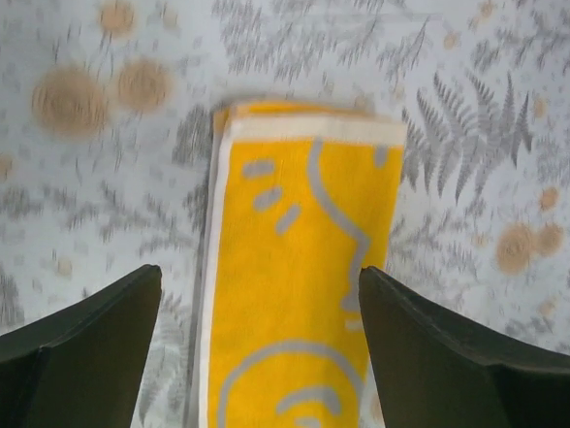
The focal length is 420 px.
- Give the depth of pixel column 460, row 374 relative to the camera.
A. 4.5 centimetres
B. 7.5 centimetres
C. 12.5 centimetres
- B.
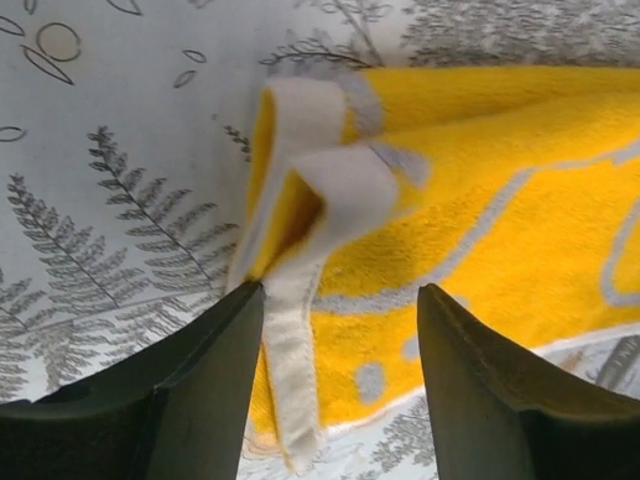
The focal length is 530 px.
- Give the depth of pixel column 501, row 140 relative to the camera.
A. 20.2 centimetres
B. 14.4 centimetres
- B.
